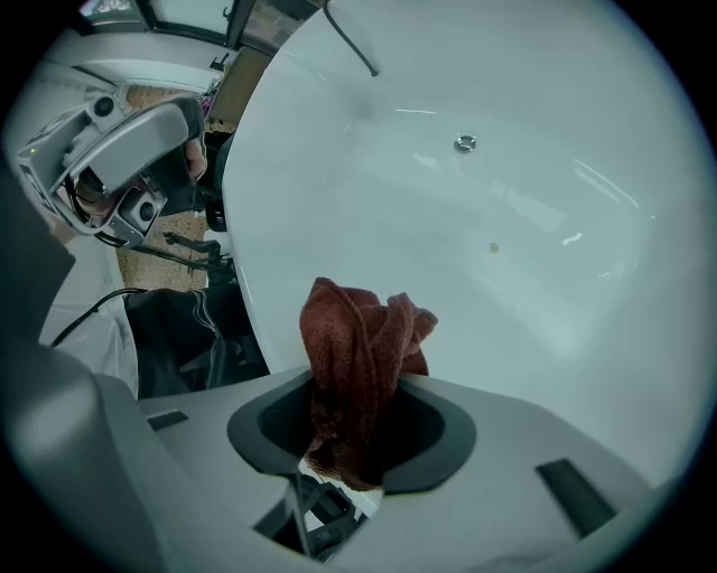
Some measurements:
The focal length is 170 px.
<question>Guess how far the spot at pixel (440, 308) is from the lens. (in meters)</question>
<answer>0.403</answer>
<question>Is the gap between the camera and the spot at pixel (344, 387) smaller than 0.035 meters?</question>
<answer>nope</answer>
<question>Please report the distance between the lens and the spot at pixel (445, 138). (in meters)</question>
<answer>0.400</answer>
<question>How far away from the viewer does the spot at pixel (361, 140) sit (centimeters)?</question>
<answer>60.1</answer>
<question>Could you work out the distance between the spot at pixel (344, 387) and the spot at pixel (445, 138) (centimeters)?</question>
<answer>67.3</answer>
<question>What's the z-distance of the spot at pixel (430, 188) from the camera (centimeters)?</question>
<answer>44.9</answer>
